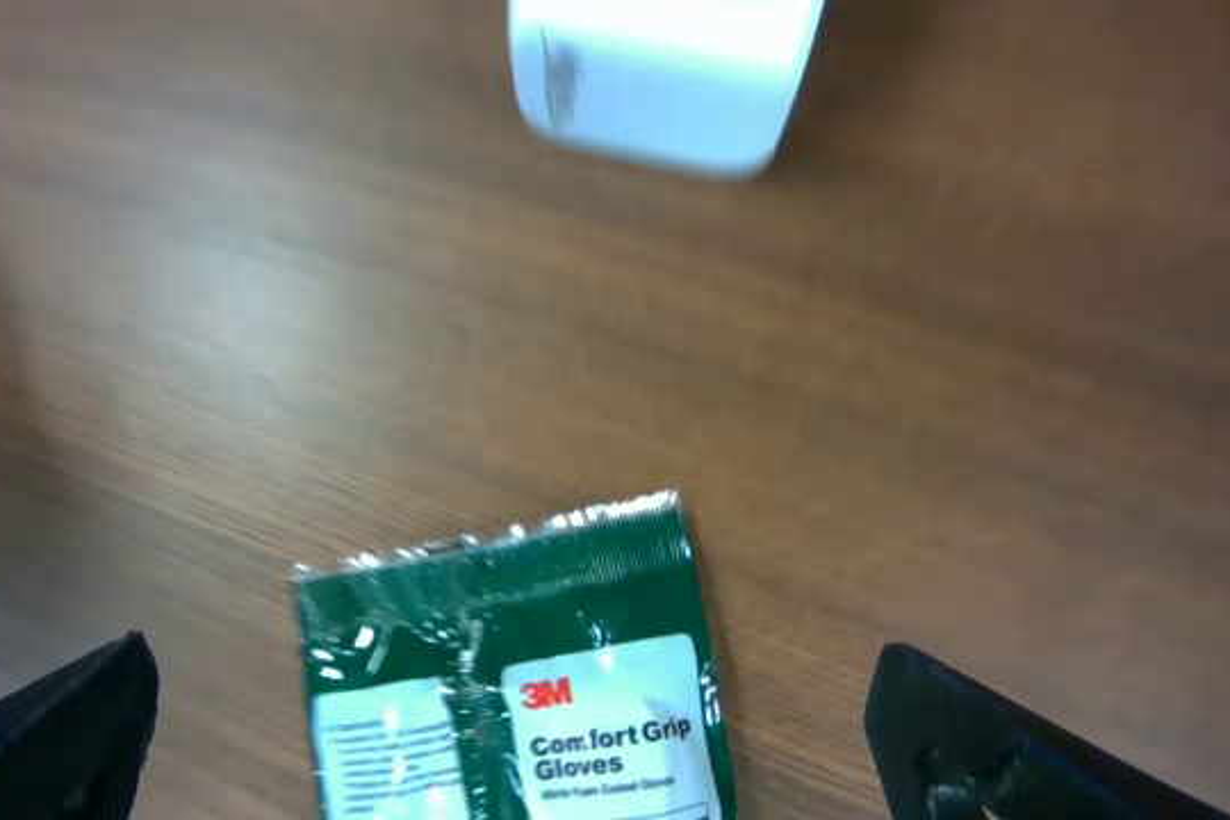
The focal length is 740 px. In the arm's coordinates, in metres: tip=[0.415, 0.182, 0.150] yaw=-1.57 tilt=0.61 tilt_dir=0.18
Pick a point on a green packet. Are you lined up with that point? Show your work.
Green packet: at (506, 652)
Spot straight below the gripper: (570, 595)
Gap right in the picture: about -0.020 m
Gap up in the picture: about -0.018 m
Picture right, in the arm's axes = (cos(yaw), sin(yaw)) = (cos(-1.57), sin(-1.57)) = (0.001, -1.000)
Picture up, in the arm's axes = (-sin(yaw), cos(yaw)) = (1.000, 0.001)
Move = gap right * picture right + gap up * picture up = -0.020 * (0.001, -1.000) + (-0.018) * (1.000, 0.001) = (-0.018, 0.020) m
Target = tip + move = (0.415, 0.182) + (-0.018, 0.020) = (0.397, 0.202) m
Distance to move = sqrt((-0.018)^2 + 0.020^2) = 0.027 m
Lined up (within 0.02 m)? 0.027 >= 0.02, so no
